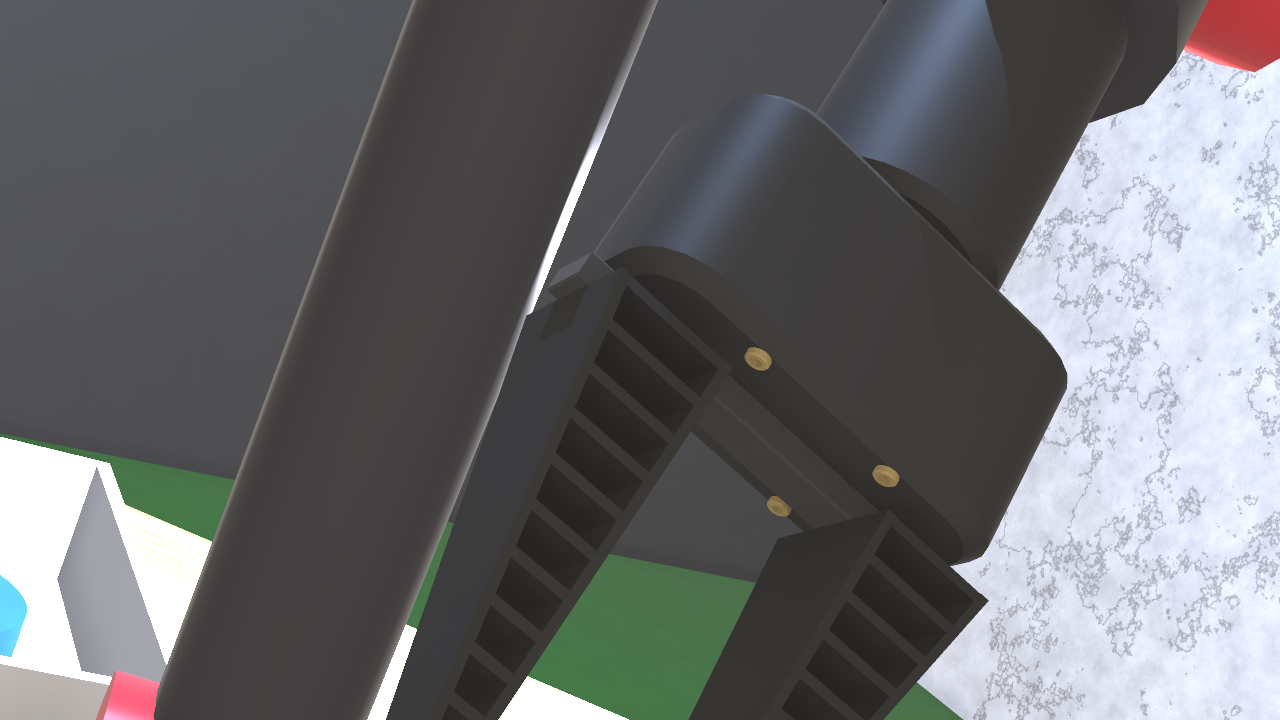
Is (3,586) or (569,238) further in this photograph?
(569,238)

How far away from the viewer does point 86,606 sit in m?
1.093

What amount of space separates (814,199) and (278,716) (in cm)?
37.0

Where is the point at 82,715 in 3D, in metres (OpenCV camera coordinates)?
(-0.242, 0.154, 0.888)

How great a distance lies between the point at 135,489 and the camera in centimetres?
348.3

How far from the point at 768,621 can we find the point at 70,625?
0.807 meters

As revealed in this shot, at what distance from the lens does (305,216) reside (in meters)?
3.627

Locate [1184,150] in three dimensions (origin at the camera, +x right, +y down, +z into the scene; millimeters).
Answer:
(1034, -398, 3884)

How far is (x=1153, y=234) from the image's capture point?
3.902m

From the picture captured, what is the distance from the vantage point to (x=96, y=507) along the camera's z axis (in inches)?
44.59

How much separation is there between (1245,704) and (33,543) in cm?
276.1

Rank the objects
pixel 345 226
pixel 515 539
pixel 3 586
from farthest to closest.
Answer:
1. pixel 3 586
2. pixel 345 226
3. pixel 515 539

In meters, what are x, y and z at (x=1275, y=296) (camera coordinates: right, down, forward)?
(1.130, -0.113, 3.636)

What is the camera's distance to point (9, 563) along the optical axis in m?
1.159

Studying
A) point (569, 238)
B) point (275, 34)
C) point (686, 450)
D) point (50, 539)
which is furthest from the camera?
point (686, 450)

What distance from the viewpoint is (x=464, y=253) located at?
63.7 cm

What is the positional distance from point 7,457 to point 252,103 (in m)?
2.440

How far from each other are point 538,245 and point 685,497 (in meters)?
3.618

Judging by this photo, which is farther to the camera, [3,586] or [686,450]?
[686,450]

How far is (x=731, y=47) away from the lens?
3929 mm

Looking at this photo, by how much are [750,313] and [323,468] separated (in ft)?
1.042

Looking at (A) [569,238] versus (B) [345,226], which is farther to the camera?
(A) [569,238]

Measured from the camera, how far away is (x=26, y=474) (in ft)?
3.760
